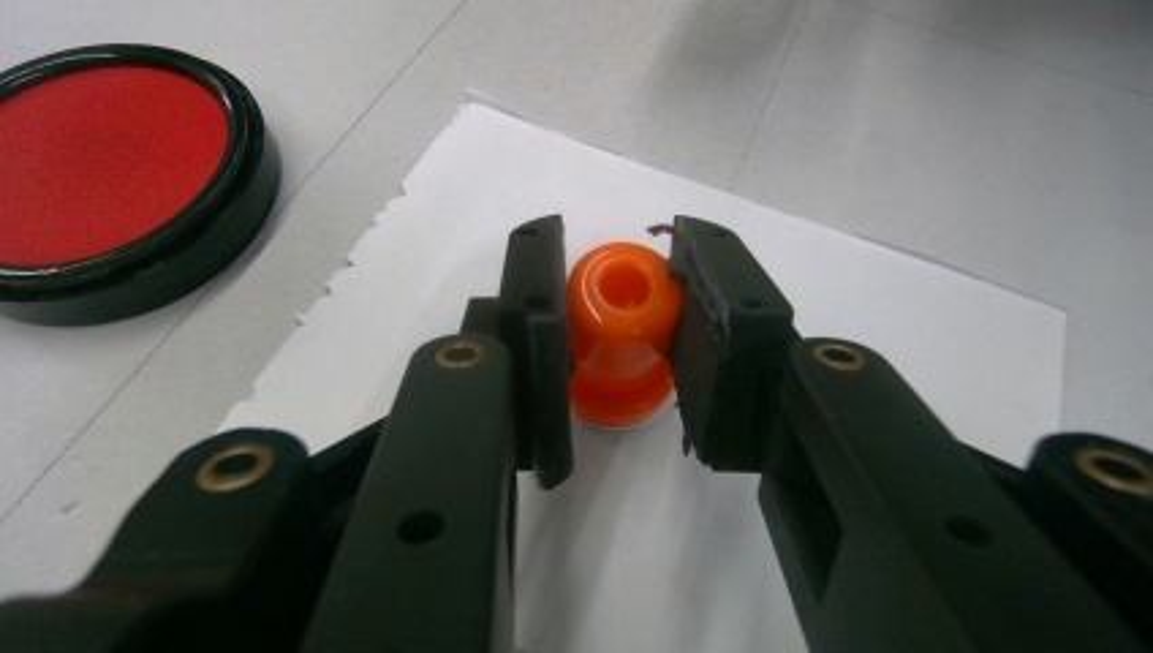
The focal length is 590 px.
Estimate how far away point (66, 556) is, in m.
0.096
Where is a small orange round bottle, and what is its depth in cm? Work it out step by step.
Position in the image: (626, 292)
Edges: (625, 243), (625, 425)
Apparent span = 425 − 243 = 182 px
Actual span ≈ 3.2 cm
Distance = focal length × actual span / apparent span = 590 × 3.2 / 182 = 10.4 cm
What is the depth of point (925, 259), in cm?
13.3
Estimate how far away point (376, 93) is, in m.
0.151
